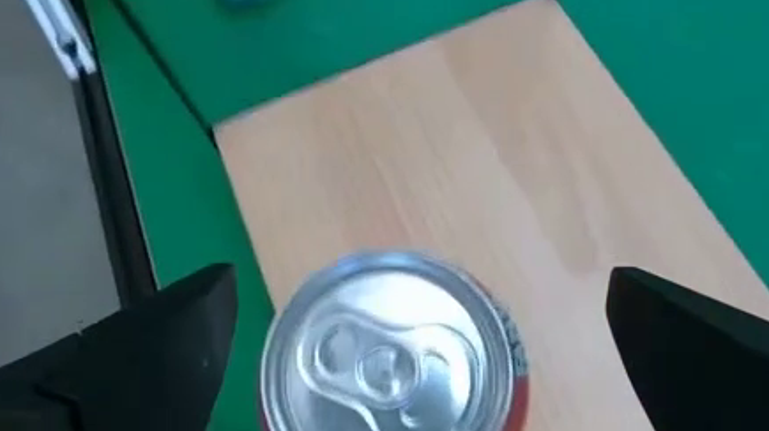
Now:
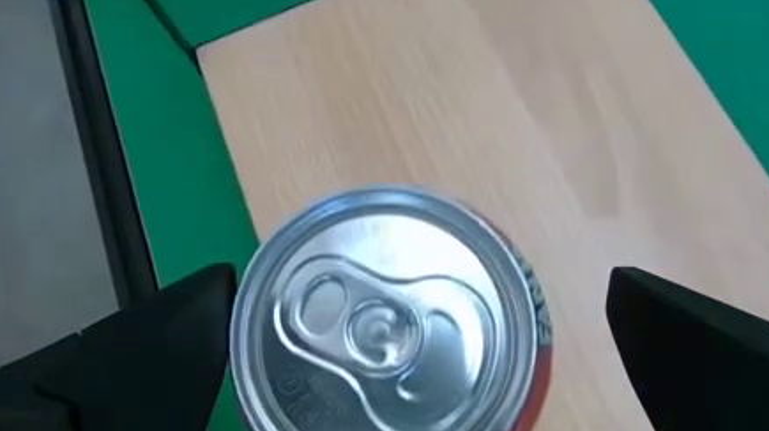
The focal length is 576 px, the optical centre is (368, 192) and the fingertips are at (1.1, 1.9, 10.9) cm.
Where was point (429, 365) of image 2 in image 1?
[426, 398]
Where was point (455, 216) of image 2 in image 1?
[445, 273]
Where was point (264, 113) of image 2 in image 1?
[276, 185]
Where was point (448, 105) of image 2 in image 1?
[442, 176]
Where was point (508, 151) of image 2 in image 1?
[495, 215]
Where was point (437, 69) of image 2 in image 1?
[432, 146]
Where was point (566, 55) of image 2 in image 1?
[546, 132]
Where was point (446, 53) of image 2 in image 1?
[440, 132]
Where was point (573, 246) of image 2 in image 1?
[554, 293]
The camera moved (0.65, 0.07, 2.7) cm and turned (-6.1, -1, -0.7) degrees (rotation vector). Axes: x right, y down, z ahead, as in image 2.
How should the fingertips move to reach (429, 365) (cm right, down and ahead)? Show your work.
In image 1: (426, 398)
Lens distortion: small
With the camera's turn undone = (426, 398) rotated by (6.1, 1, 0.7) degrees = (432, 332)
Disparity in y = 332 - 365 = -33 px
Pixels from centre = 332 - 192 = 140 px
Depth = (focal length × move down - pixels from centre × move ahead) / disparity = (576 × 0.07 - 140 × 2.7) / (-33) = (40.32 - 378) / (-33) = -337.68 / (-33) = 10.2 cm
Right of the camera = (x - centre x) × depth / focal length = (429 - 368) × 10.2 / 576 = 1.1 cm
Down from the camera = (y - centre y) × depth / focal length = (365 - 192) × 10.2 / 576 = 3.1 cm
Offset = (right, down, depth) - fingertips = (1.1, 3.1, 10.2) - (1.1, 1.9, 10.9) = (0.0, 1.2, -0.7) cm
Between the fingers? yes
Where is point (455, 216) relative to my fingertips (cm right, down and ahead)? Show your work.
In image 1: (445, 273)
Lens distortion: small
With the camera's turn undone = (445, 273) rotated by (6.1, 1, 0.7) degrees = (454, 212)
Disparity in y = 212 - 216 = -4 px, too small to triangulate
Depth ≈ 11.4 cm
Right of the camera = (x - centre x) × depth / focal length = (455 - 368) × 11.4 / 576 = 1.7 cm
Down from the camera = (y - centre y) × depth / focal length = (216 - 192) × 11.4 / 576 = 0.5 cm
Offset = (right, down, depth) - fingertips = (1.7, 0.5, 11.4) - (1.1, 1.9, 10.9) = (0.6, -1.4, 0.5) cm
Between the fingers? maybe
